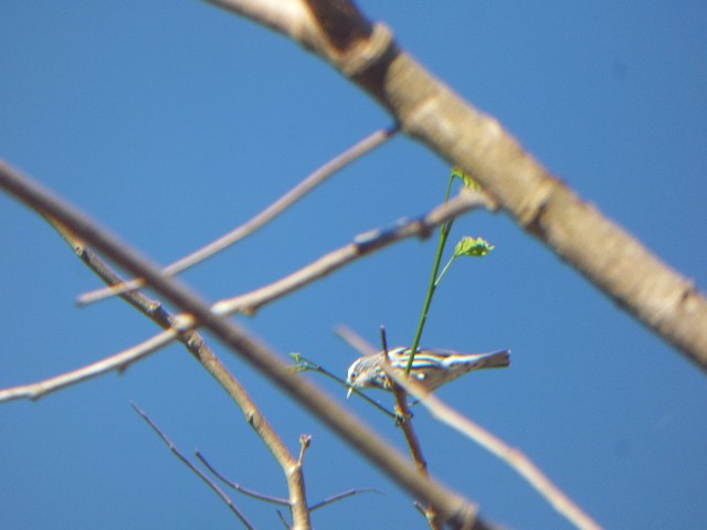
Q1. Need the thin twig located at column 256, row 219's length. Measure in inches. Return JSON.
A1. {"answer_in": 9}

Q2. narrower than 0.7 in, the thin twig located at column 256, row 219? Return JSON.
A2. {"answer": true}

